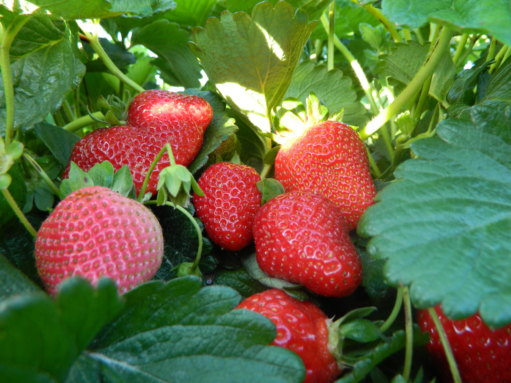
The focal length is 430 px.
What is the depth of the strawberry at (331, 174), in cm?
15.0
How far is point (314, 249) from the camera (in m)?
0.129
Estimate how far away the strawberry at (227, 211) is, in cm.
15.0
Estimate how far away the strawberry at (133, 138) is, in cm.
15.8
